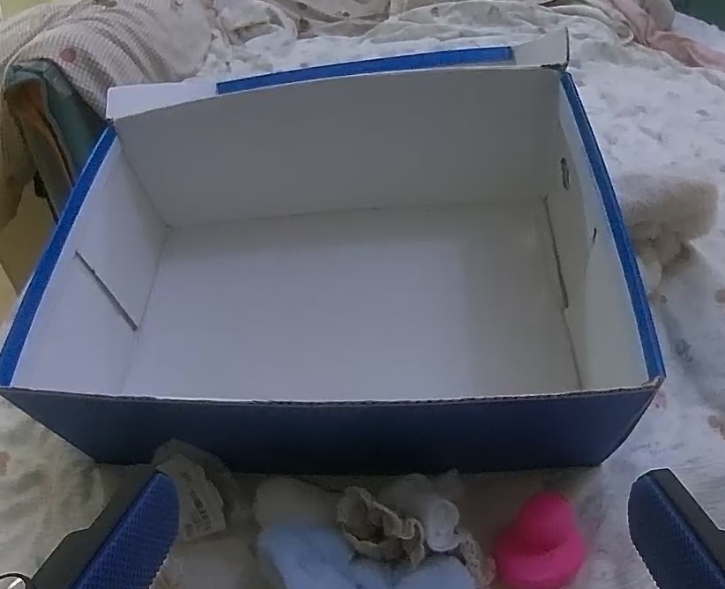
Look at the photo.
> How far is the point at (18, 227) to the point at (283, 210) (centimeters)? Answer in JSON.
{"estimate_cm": 81.6}
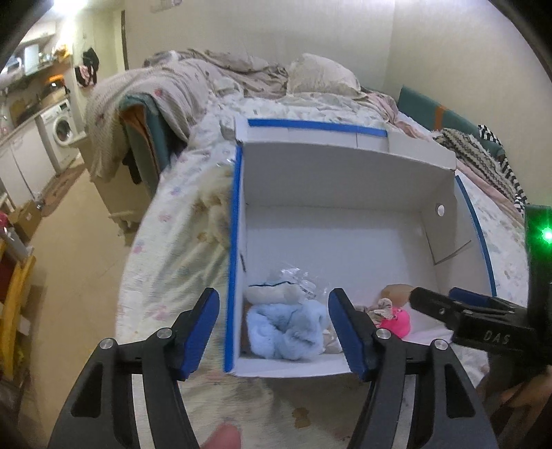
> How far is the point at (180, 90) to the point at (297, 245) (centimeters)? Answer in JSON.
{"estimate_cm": 51.6}
